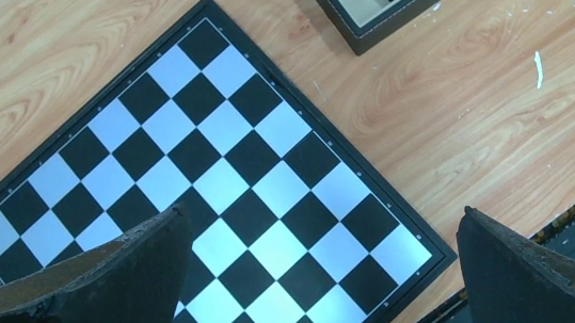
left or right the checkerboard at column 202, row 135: left
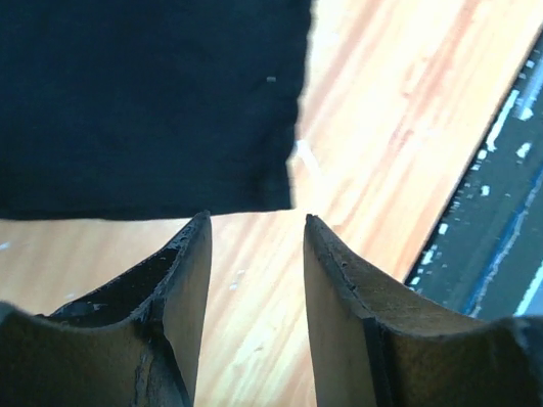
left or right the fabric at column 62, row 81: left
